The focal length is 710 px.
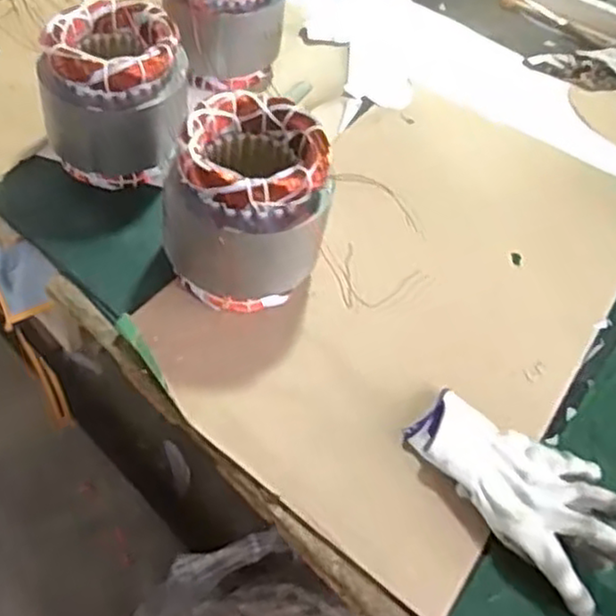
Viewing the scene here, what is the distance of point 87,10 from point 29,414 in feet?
2.866

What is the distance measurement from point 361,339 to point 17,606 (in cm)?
85.6

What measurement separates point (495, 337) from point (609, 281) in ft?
0.471

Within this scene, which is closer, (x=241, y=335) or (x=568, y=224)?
(x=241, y=335)

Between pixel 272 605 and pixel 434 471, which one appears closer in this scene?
pixel 434 471

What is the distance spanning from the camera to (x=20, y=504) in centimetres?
126.4

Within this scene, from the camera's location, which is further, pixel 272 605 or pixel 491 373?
pixel 272 605

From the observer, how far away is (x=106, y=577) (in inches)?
47.53

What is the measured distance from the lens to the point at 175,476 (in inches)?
54.28

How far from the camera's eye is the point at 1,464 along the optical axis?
1.285 m

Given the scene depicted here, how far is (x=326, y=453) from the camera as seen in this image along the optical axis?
0.610 metres

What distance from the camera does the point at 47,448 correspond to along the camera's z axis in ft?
4.252

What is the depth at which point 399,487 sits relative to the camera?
60.8cm

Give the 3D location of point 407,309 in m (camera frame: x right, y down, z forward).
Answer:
(0.096, -0.003, 0.720)

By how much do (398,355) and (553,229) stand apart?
24.7cm

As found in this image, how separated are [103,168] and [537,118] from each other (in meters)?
0.548

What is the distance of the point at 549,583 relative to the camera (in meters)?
0.565

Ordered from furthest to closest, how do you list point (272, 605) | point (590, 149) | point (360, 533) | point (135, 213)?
point (272, 605) > point (590, 149) > point (135, 213) > point (360, 533)

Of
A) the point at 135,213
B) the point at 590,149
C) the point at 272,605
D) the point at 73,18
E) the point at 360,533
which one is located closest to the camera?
the point at 360,533

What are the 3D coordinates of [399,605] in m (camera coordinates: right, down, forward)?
(0.063, 0.209, 0.559)

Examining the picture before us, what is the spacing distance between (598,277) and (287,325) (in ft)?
1.084

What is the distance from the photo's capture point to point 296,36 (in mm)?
937

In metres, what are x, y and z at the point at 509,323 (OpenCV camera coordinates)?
(0.193, 0.010, 0.724)
